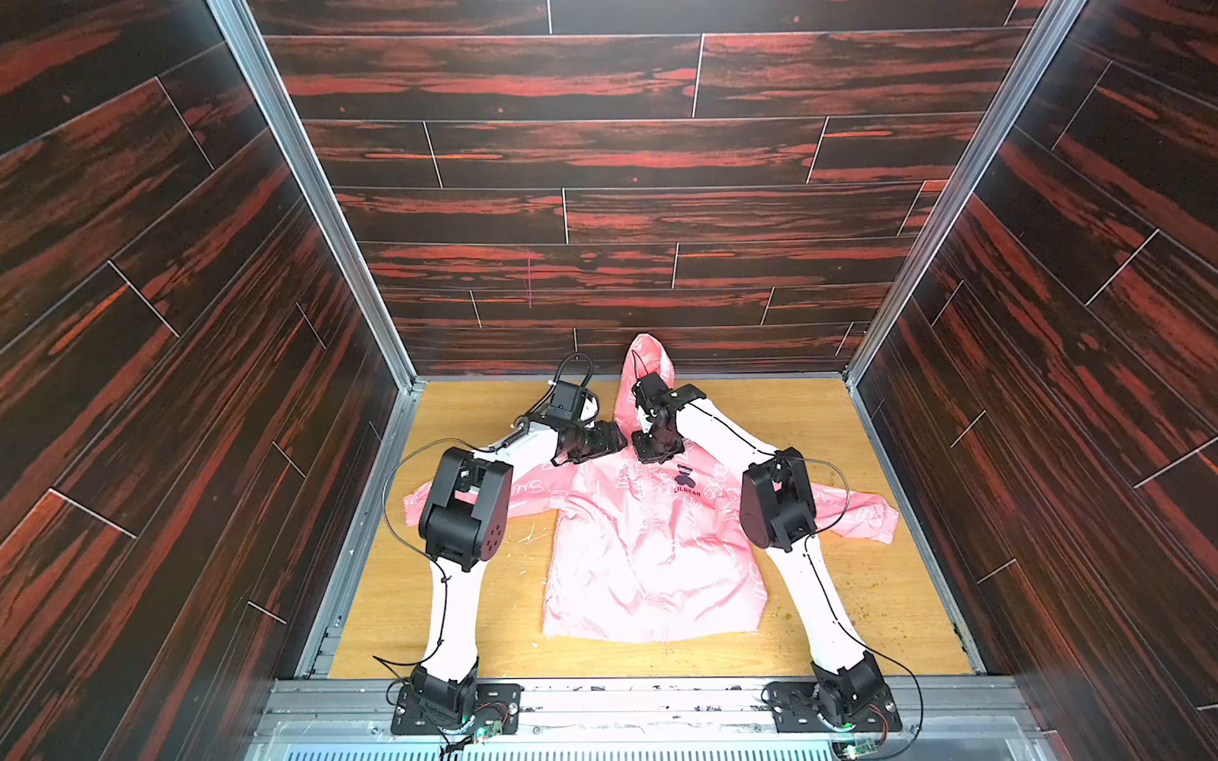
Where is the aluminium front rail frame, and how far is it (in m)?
(589, 719), 0.752 m
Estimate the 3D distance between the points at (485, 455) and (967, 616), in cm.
94.4
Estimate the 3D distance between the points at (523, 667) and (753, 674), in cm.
39.5
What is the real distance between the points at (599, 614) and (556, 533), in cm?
17.9
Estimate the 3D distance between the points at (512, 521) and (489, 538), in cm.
40.5
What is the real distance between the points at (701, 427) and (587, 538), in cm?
34.7
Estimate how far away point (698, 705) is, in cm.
76.9
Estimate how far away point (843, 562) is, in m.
0.912
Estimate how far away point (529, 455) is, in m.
0.687
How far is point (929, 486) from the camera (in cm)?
97.7
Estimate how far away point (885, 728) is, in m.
0.722
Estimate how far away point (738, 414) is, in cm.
114.9
